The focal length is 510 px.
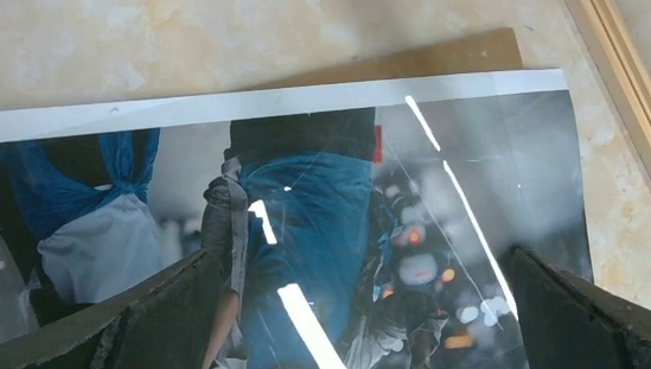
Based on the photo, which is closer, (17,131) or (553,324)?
(553,324)

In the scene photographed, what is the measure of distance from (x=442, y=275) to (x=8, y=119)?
0.26 m

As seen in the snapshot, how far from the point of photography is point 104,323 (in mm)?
91

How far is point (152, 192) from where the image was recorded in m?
0.30

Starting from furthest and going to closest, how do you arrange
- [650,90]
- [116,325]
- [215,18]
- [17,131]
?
1. [650,90]
2. [215,18]
3. [17,131]
4. [116,325]

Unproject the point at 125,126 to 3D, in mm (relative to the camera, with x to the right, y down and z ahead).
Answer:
(-111, -32, 294)

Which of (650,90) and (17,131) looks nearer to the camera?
(17,131)

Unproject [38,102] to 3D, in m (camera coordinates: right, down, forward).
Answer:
(-0.155, -0.044, 0.289)

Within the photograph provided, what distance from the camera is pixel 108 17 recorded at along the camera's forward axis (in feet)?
0.98

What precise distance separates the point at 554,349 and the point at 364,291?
8.24 inches

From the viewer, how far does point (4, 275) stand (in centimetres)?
28.0

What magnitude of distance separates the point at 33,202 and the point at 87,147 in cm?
3.9

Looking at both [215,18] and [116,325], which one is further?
[215,18]

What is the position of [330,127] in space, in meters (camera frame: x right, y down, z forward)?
(0.004, -0.035, 0.315)

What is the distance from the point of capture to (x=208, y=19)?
30.8 cm

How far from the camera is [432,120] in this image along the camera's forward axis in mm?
328

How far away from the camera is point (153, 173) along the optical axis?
0.972 feet

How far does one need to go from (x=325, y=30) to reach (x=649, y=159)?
257 mm

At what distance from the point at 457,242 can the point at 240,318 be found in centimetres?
14.3

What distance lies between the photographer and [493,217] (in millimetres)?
334

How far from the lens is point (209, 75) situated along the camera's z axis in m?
0.31

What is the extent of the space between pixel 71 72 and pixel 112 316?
238 millimetres

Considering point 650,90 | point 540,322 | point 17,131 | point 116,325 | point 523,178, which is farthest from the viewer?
point 650,90
